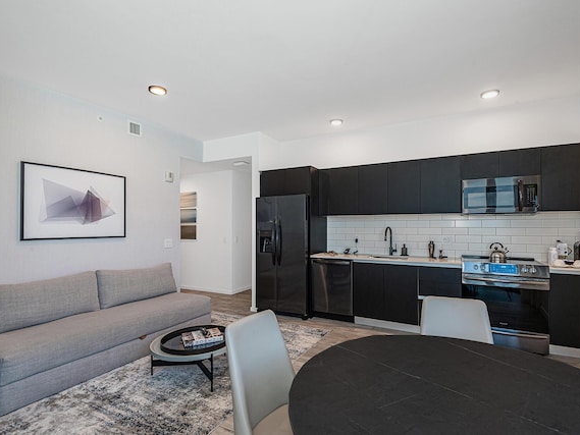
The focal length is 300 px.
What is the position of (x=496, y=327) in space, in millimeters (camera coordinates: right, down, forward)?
(2277, 1210, 3228)

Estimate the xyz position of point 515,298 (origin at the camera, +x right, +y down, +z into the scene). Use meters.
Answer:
(2.41, 0.87, 3.13)

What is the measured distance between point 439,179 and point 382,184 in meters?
0.73

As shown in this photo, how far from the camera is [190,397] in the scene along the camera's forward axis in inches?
94.4

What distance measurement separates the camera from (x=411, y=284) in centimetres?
368

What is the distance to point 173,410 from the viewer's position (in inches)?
88.0

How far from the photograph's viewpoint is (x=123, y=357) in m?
2.93

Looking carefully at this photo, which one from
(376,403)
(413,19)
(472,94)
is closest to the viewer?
(376,403)

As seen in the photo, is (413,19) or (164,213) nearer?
(413,19)

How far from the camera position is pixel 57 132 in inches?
131

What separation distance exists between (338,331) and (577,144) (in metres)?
3.38

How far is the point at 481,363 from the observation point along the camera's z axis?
1.28m

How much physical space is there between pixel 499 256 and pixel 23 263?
4.99 metres

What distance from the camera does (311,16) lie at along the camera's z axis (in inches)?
83.0

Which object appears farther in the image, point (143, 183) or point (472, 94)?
point (143, 183)

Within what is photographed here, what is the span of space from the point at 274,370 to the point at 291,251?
2.97 meters

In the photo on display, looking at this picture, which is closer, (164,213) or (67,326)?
(67,326)

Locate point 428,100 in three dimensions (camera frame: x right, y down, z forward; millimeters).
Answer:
(1627, -1373, 3469)

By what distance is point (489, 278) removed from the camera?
3.24 meters

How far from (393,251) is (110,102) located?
4.09m

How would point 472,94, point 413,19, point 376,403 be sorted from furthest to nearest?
1. point 472,94
2. point 413,19
3. point 376,403

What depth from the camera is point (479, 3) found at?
76.2 inches

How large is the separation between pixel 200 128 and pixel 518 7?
3.84 metres
